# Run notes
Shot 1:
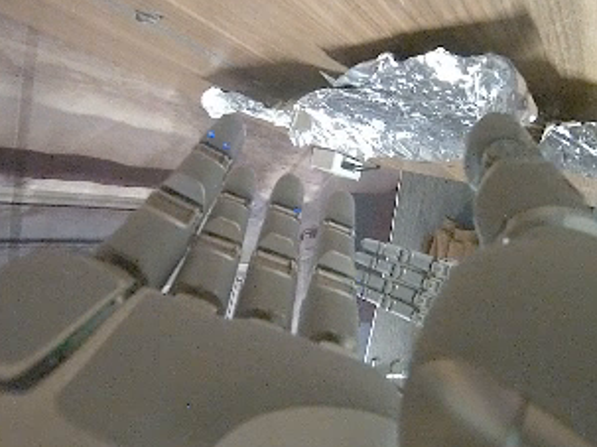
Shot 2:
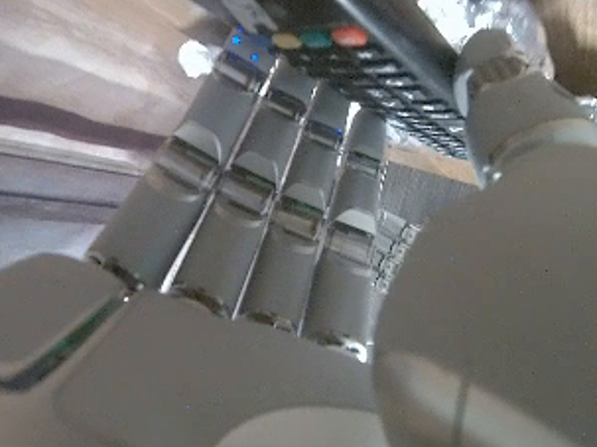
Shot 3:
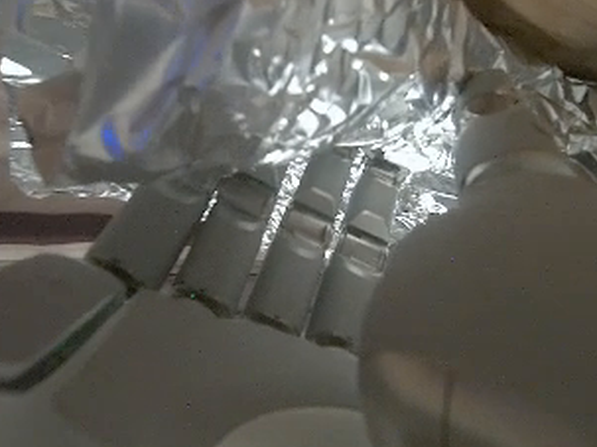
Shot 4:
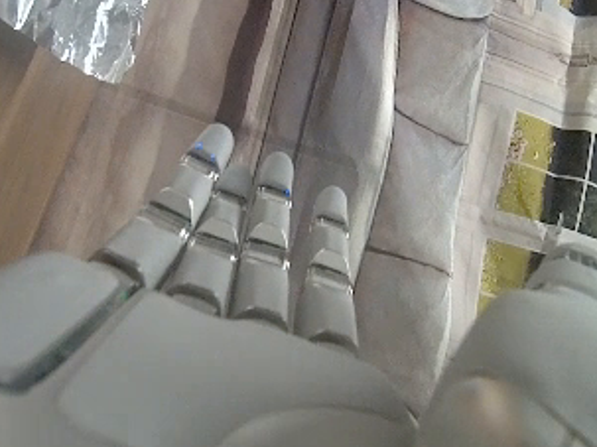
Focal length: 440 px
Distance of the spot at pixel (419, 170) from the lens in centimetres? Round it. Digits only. 63
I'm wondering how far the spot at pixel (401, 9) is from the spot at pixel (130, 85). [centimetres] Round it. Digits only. 40
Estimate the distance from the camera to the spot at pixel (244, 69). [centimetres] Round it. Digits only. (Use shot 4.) 59
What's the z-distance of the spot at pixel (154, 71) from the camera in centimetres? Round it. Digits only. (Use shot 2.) 71
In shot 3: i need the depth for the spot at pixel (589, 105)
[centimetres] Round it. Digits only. 17
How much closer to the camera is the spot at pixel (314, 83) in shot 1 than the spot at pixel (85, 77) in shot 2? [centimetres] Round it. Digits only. 14
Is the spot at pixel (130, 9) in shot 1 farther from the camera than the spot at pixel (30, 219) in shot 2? no
